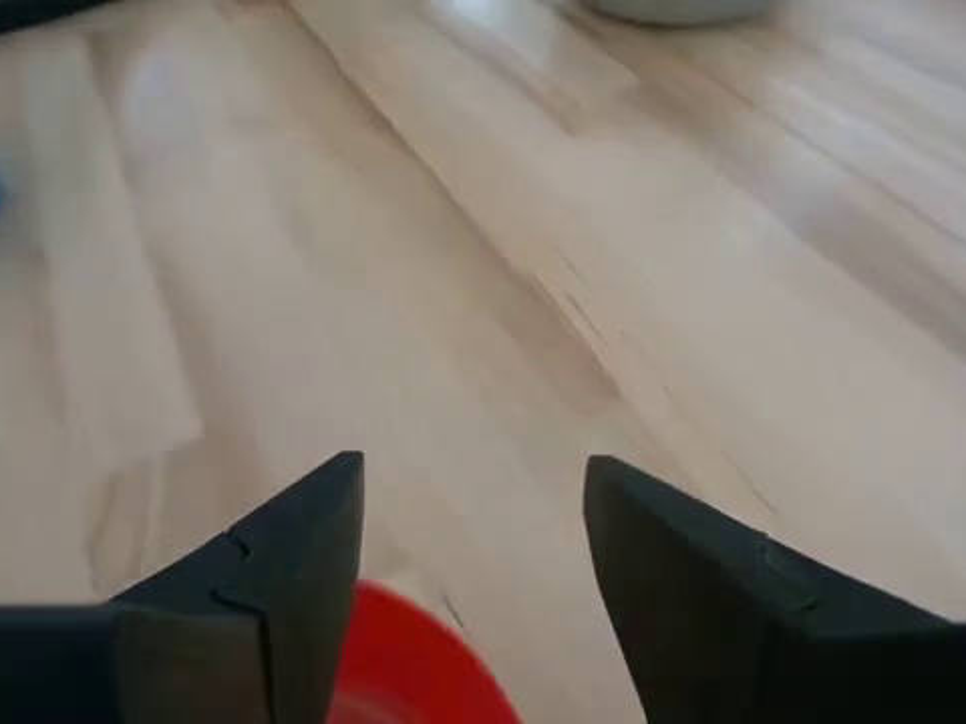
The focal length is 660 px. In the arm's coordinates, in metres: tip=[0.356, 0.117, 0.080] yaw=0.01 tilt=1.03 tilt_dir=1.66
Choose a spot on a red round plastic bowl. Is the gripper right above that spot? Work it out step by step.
Red round plastic bowl: at (415, 680)
Where the gripper would land: (504, 647)
Error right in the image ≈ -0.022 m
Error up in the image ≈ -0.014 m
Image right, in the arm's axes = (cos(yaw), sin(yaw)) = (cos(0.01), sin(0.01)) = (1.000, 0.010)
Image up, in the arm's axes = (-sin(yaw), cos(yaw)) = (-0.010, 1.000)
Move = error right · image right + error up · image up = -0.022 · (1.000, 0.010) + (-0.014) · (-0.010, 1.000) = (-0.022, -0.014) m
Target = tip + move = (0.356, 0.117) + (-0.022, -0.014) = (0.334, 0.103) m
Distance to move = √((-0.022)² + (-0.014)²) = 0.026 m
Lined up (within 0.02 m)? 0.026 ≥ 0.02, so no
